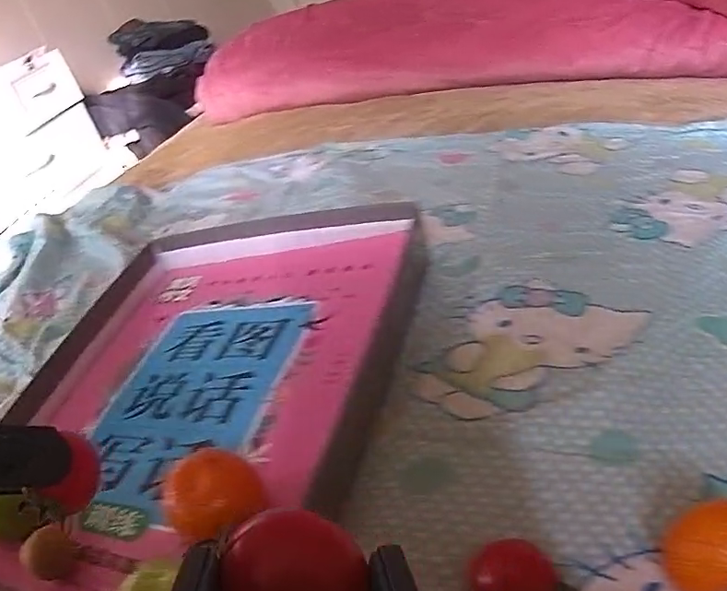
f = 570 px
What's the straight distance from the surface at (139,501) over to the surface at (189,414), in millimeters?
My estimate is 58 millimeters.

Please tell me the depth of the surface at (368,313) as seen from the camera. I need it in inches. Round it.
Maybe 13 inches.

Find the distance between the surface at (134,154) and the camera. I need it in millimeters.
It's roughly 1645 millimeters from the lens.

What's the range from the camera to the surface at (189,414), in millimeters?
The depth is 291 millimeters.

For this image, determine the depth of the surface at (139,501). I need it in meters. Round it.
About 0.25 meters.

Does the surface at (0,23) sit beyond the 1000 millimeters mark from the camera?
Yes.

